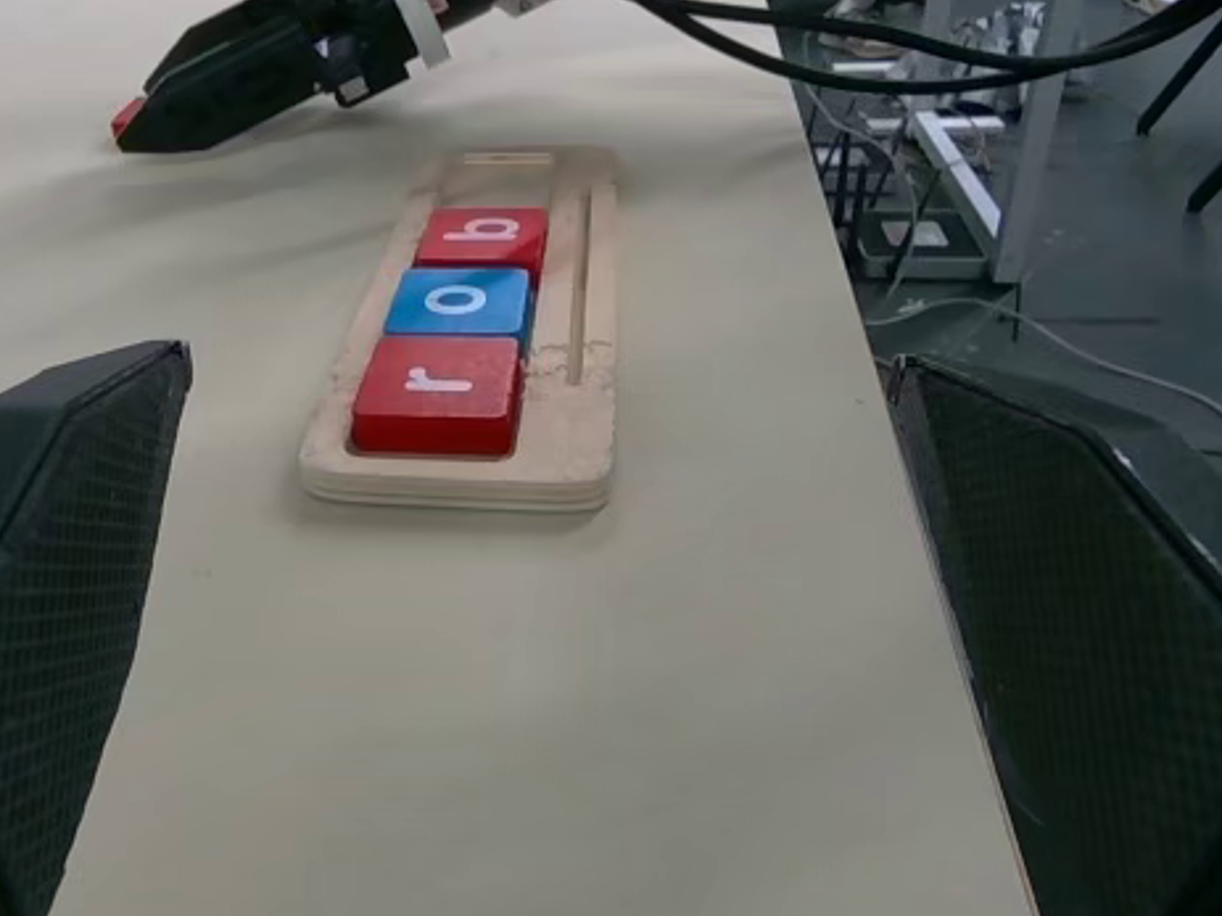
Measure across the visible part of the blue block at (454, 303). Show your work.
Real size ≈ 3.1 cm
Opposite edges: (394, 303), (531, 303)
Size in pixels = 531 - 394 = 137 px
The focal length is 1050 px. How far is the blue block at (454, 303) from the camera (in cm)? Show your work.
Distance = focal length × real size / size in pixels = 1050 × 3.1 / 137 = 23.8 cm
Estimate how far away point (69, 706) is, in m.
0.072
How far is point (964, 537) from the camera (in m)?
0.090
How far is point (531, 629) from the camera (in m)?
0.168
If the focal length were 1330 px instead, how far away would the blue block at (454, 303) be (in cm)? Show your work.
Distance = focal length × real size / size in pixels = 1330 × 3.1 / 137 = 30.1 cm
